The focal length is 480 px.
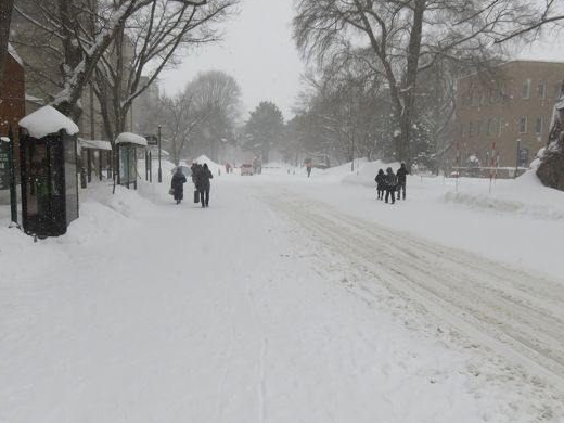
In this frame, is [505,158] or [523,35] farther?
[505,158]

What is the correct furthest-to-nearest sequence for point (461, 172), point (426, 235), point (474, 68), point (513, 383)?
point (461, 172) → point (474, 68) → point (426, 235) → point (513, 383)

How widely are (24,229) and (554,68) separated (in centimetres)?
5531

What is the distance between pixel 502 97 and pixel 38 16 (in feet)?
76.0

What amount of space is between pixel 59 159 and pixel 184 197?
12844 mm

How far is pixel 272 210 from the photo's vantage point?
1694 centimetres

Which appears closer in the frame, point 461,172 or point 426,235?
point 426,235

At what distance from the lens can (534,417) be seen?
3.36 m

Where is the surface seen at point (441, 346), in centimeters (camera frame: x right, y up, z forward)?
(153, -130, 460)

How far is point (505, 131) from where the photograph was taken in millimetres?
52498

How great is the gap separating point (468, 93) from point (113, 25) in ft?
61.7

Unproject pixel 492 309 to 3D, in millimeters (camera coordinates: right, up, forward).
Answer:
(2528, -1178, 5763)

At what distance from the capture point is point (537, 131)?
167 ft

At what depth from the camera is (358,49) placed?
29.2 m

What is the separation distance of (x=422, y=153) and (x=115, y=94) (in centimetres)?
3090

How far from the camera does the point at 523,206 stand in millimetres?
15145

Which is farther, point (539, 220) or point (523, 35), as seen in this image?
point (523, 35)

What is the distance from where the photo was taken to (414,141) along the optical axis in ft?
143

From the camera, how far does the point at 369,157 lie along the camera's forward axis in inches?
2201

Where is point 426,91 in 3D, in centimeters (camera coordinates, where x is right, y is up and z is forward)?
(992, 821, 3325)

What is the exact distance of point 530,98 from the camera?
50.8m

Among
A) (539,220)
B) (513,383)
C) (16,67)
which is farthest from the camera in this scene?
(16,67)

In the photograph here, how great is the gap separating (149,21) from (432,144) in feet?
104
